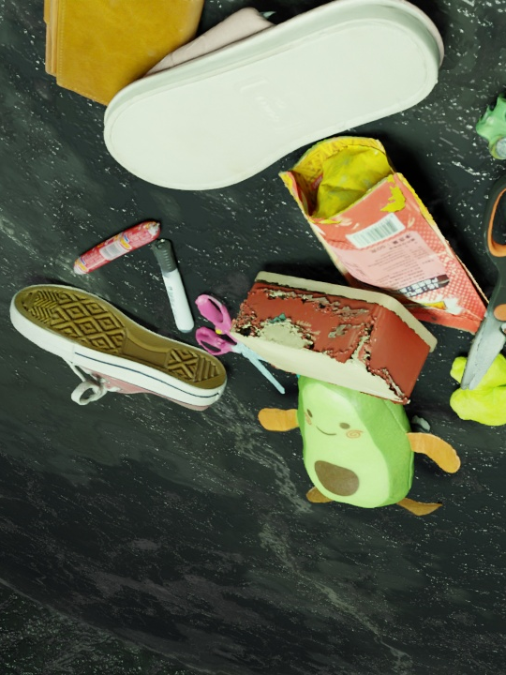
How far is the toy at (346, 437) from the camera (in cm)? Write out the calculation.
Edges: (257, 416), (457, 472)
Physical span across the view ≈ 20.9 cm
Span in pixels = sqrt((457 - 257)^2 + (472 - 416)^2) = 208 px
Focal length ≈ 860 px
Depth = focal length * physical span / span in pixels = 860 * 20.9 / 208 = 86.4 cm
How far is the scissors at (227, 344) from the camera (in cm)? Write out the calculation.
Edges: (209, 294), (279, 392)
Physical span across the view ≈ 12.4 cm
Span in pixels = sqrt((279 - 209)^2 + (392 - 294)^2) = 120 px
Depth = focal length * physical span / span in pixels = 860 * 12.4 / 120 = 88.9 cm
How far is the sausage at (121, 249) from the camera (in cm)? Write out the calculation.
Edges: (72, 268), (160, 225)
Physical span across the view ≈ 9.4 cm
Span in pixels = sqrt((160 - 72)^2 + (268 - 225)^2) = 98 px
Depth = focal length * physical span / span in pixels = 860 * 9.4 / 98 = 82.5 cm
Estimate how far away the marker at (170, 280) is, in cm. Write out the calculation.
Edges: (159, 238), (189, 332)
Physical span across the view ≈ 9.8 cm
Span in pixels = sqrt((189 - 159)^2 + (332 - 238)^2) = 99 px
Depth = focal length * physical span / span in pixels = 860 * 9.8 / 99 = 85.1 cm
